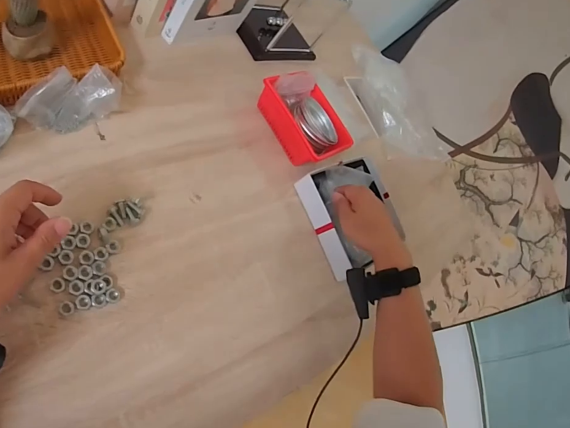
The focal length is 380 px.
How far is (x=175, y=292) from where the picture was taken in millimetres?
429

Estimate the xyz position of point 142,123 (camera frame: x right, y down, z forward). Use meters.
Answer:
(-0.195, -0.129, 0.492)

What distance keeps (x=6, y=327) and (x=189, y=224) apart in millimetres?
260

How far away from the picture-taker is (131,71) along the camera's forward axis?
0.496 metres

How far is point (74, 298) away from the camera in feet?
1.153

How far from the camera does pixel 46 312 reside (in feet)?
1.078

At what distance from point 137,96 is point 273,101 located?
0.693 feet

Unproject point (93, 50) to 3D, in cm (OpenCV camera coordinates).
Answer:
(-27.4, -25.3, 47.7)

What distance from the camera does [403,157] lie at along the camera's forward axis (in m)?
0.794

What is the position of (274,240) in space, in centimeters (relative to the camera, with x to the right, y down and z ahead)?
(-1.4, 3.7, 54.4)

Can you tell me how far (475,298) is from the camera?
144.8 cm

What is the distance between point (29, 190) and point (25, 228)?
58 mm

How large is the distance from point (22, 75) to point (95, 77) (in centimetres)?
11.8

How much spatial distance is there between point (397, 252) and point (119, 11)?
546 millimetres

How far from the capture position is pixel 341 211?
55.5cm

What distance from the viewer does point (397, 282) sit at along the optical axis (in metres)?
0.473

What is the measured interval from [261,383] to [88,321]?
23.6 centimetres

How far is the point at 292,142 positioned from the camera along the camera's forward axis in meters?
0.592
